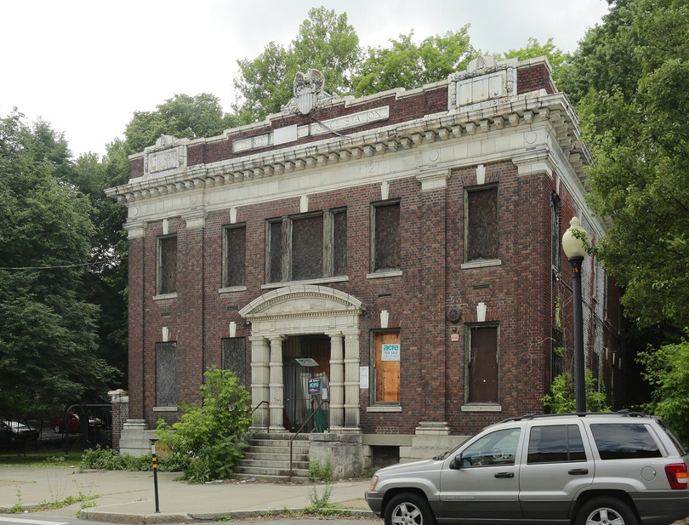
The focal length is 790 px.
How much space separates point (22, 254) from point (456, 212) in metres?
18.4

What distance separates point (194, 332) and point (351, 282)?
5817 mm

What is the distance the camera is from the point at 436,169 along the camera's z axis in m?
20.3

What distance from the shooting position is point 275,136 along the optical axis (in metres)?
23.6

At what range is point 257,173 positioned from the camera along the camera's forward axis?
23567 millimetres

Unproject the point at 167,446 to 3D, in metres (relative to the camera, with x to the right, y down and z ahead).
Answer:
(-4.94, 5.14, 22.00)

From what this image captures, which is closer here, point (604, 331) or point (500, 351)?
point (500, 351)

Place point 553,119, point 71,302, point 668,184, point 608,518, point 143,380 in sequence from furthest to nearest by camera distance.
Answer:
point 71,302 > point 143,380 > point 553,119 > point 668,184 > point 608,518

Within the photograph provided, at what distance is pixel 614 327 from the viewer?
31697mm

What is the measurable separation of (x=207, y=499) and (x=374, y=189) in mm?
9439

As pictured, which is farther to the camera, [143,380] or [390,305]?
[143,380]

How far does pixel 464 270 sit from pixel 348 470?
5.79 m

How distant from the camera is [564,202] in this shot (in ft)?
69.5

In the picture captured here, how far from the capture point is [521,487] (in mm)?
10032

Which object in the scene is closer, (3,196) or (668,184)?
(668,184)

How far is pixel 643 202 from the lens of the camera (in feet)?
41.8

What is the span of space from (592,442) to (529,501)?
1.10 metres

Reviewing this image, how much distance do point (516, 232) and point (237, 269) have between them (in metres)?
9.10

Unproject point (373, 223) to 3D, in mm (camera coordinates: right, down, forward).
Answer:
(807, -1074, 21571)

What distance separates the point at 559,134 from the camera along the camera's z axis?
64.7 ft

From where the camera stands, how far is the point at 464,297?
64.4ft

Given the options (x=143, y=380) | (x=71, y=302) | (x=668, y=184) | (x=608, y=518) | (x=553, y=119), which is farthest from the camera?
(x=71, y=302)

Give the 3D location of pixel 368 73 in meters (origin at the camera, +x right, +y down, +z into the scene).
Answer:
(1.26, -9.75, 40.70)
